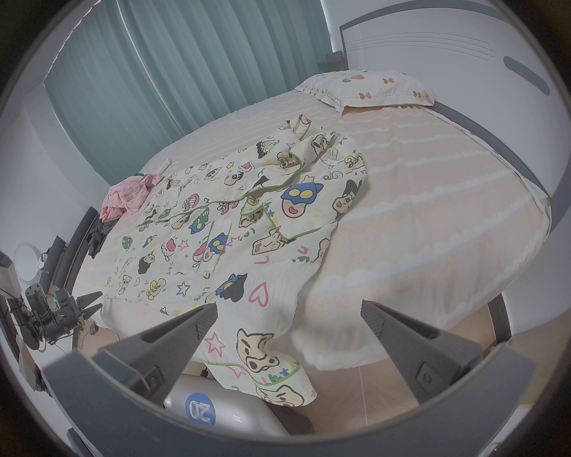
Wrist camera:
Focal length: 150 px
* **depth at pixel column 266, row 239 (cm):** 18.7
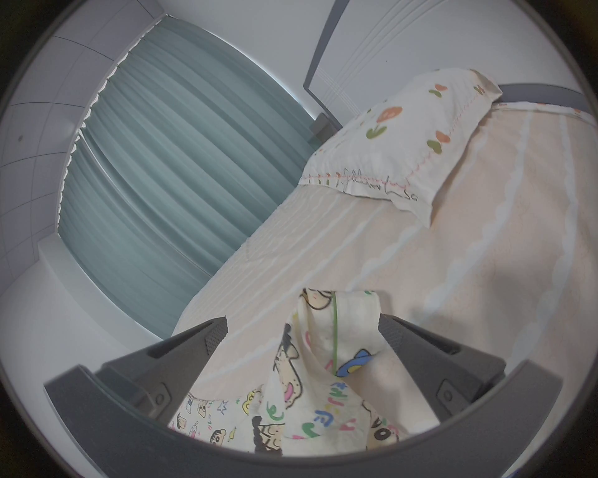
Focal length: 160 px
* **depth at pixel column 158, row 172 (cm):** 103.8
